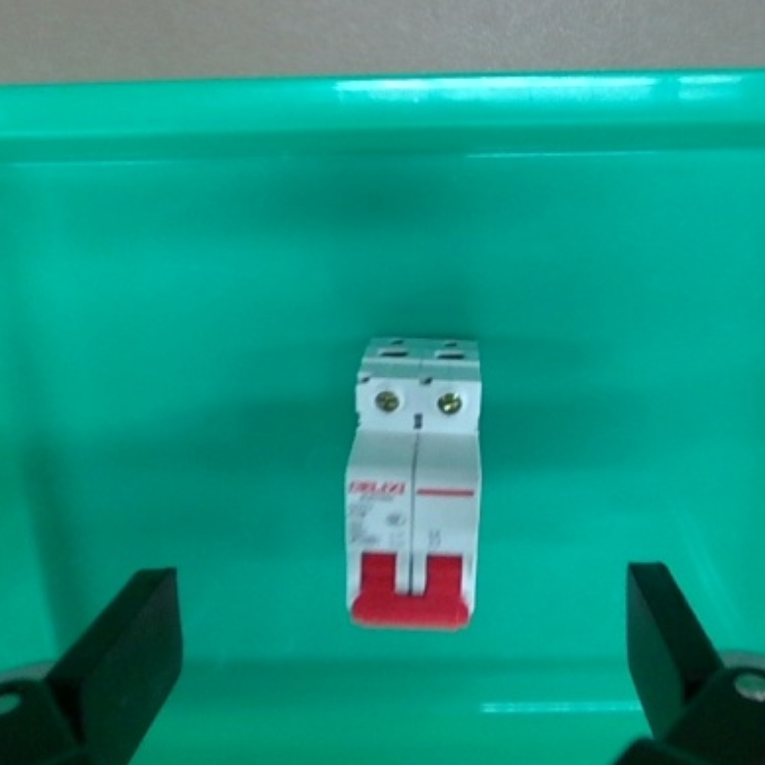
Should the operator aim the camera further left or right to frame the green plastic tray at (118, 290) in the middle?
Left.
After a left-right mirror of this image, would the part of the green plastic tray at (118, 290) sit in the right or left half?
Right.
